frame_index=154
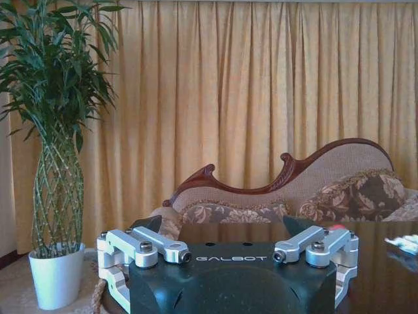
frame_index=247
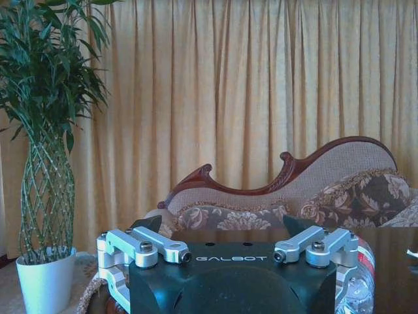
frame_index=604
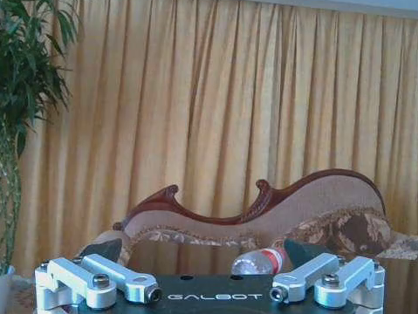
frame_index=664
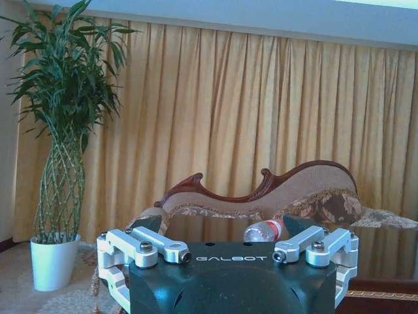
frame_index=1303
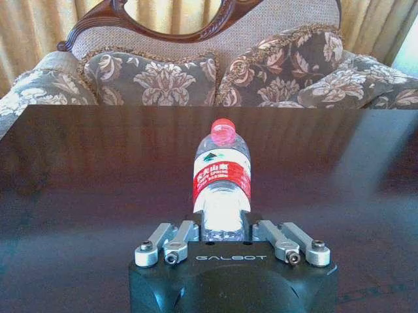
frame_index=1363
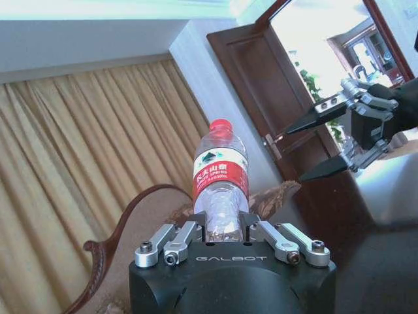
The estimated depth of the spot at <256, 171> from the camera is 2.48m.
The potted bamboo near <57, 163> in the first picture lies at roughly 1.67m from the camera.
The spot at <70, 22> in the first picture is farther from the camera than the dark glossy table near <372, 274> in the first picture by 1.54m.
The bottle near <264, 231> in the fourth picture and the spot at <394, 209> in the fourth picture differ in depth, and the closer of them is the bottle near <264, 231> in the fourth picture.
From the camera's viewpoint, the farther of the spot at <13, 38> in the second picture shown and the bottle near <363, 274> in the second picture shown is the spot at <13, 38> in the second picture shown.
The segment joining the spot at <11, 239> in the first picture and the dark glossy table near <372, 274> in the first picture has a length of 2.87m.
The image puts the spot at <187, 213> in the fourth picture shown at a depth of 1.82m.
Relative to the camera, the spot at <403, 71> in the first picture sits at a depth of 2.45m.
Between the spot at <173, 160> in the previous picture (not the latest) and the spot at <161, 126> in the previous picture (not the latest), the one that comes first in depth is the spot at <173, 160> in the previous picture (not the latest).
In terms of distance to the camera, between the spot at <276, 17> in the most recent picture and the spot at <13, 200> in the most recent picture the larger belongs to the spot at <276, 17> in the most recent picture.
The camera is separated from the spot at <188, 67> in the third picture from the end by 2.66m.
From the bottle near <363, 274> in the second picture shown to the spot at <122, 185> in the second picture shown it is 2.22m.
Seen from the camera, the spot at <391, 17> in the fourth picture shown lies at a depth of 2.07m.
